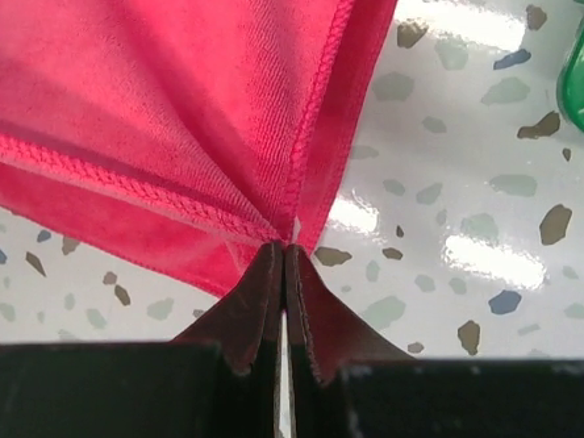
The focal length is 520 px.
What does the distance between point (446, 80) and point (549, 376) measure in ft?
0.745

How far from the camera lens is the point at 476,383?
3.3 cm

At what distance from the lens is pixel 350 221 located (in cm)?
26.9

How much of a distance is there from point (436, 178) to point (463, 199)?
1.7 centimetres

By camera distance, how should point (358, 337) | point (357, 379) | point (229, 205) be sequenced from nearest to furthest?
point (357, 379) < point (358, 337) < point (229, 205)

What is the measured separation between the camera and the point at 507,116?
238 mm

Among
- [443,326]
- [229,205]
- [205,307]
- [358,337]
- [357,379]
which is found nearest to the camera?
[357,379]

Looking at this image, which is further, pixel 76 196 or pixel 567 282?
pixel 76 196

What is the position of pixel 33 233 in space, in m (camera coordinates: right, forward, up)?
(-0.160, 0.318, -0.009)

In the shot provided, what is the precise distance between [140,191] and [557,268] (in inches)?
7.83

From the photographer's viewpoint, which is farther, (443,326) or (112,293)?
(112,293)

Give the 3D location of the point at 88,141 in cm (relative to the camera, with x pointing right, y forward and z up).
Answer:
(-7.4, 18.6, 2.8)

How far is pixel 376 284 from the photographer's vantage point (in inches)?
10.83

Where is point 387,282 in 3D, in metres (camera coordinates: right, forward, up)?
(0.050, 0.273, -0.033)

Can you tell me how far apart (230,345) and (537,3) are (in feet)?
0.715

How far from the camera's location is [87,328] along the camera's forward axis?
32.7 cm

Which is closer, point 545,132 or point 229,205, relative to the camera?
point 229,205

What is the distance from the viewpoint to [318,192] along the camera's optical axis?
0.260m

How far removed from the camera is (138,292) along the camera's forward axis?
31.1 centimetres

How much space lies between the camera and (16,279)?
0.330 metres

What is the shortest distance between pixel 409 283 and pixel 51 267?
21.6cm

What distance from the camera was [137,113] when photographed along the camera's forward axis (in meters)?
0.186

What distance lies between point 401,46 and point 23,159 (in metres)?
0.170
